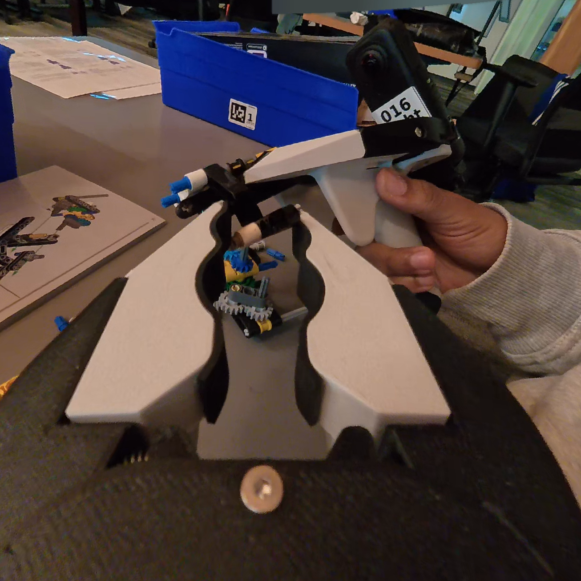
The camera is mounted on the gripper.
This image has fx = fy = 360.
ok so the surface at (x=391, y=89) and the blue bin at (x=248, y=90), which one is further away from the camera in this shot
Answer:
The blue bin at (x=248, y=90)
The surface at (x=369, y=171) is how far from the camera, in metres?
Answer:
0.196 m
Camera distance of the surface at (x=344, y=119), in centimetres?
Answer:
38.8 cm
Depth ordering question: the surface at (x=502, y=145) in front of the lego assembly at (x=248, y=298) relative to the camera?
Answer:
No
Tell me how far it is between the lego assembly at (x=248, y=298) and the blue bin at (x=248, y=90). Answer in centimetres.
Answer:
32.2 cm
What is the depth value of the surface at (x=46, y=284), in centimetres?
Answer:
21.1 cm
